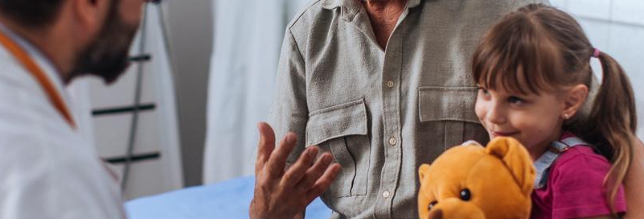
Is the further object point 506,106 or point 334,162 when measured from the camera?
point 334,162

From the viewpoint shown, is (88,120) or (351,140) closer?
(351,140)

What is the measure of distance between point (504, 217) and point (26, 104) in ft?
1.97

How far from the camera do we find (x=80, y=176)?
40.5 inches

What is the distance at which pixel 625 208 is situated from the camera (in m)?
1.42

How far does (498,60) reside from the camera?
1374 mm

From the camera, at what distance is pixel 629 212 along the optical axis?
1.43 metres

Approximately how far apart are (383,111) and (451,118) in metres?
0.12

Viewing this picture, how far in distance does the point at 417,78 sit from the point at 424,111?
2.2 inches

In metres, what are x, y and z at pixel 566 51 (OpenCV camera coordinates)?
(0.32, -0.08, 1.40)

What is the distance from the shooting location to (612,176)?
141cm

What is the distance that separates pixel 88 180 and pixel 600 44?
5.48 ft

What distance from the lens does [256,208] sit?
1.71 meters

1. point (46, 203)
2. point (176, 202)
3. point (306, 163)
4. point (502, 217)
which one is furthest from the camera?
point (176, 202)

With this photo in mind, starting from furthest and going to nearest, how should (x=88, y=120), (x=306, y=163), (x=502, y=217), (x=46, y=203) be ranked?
(x=88, y=120), (x=306, y=163), (x=502, y=217), (x=46, y=203)

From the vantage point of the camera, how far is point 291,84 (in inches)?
72.5

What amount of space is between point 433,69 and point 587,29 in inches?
35.7

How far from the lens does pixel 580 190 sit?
1.39 m

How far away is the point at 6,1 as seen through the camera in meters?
1.09

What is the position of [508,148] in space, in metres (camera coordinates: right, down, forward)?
(0.23, 0.05, 1.32)

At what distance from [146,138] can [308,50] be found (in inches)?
58.8

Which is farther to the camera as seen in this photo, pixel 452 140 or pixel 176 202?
pixel 176 202

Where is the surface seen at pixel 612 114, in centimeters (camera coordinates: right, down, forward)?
(41, 1, 148)
